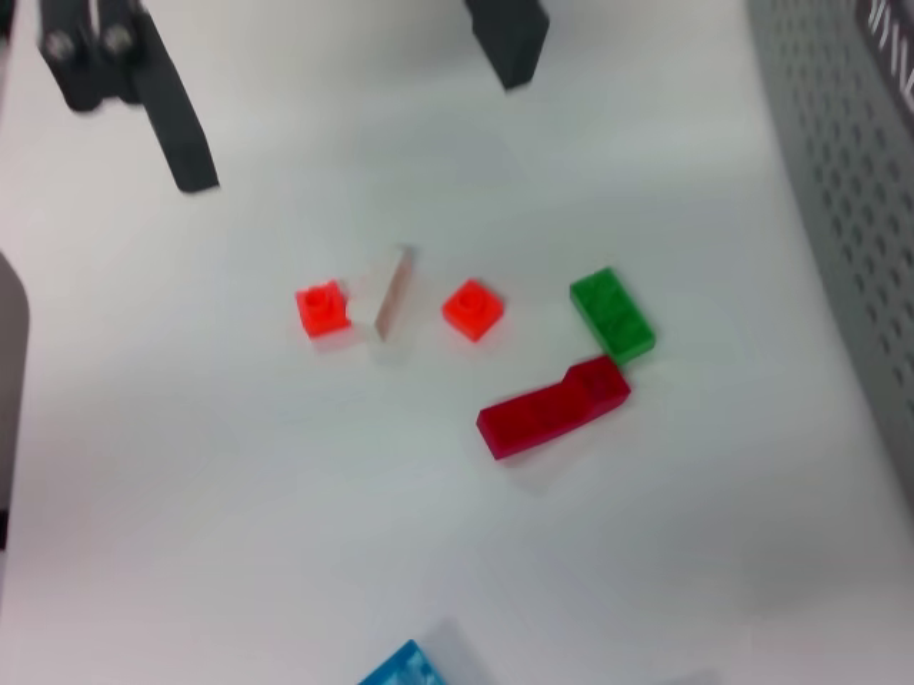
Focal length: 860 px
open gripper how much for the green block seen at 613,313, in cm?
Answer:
~1.7 cm.
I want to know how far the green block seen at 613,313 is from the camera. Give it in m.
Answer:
~0.288 m.
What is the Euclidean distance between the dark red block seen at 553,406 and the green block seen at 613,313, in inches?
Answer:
~1.5 in.
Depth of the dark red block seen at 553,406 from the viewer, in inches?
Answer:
~10.9 in.
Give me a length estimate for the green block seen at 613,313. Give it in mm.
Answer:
~33 mm.
